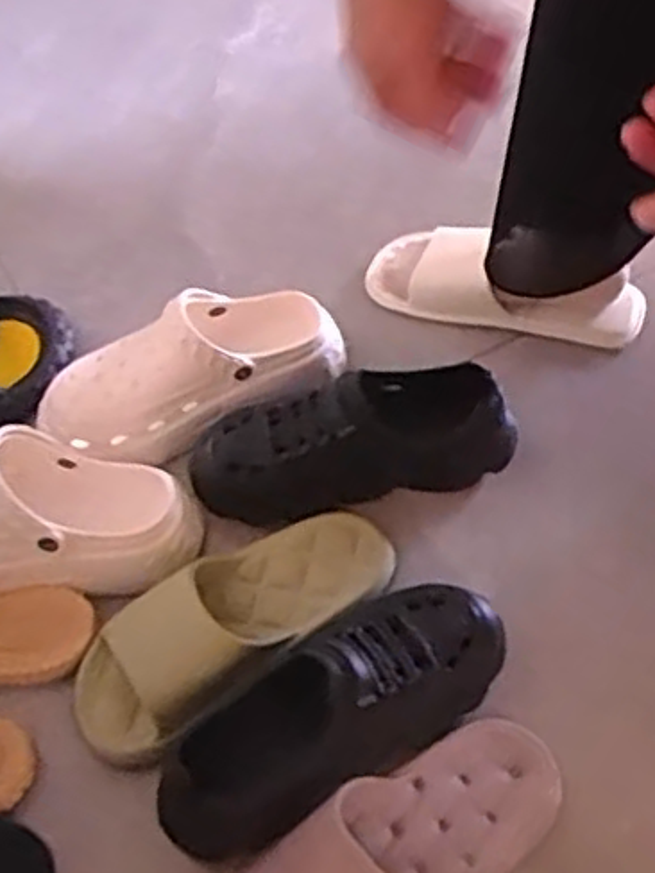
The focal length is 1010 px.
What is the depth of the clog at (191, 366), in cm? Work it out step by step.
Endpoints: (53, 437), (318, 300)
True span: about 25.4 cm
Apparent span = sqrt((318 - 53)^2 + (437 - 300)^2) = 298 px
Depth = focal length * true span / apparent span = 1010 * 25.4 / 298 = 86.1 cm
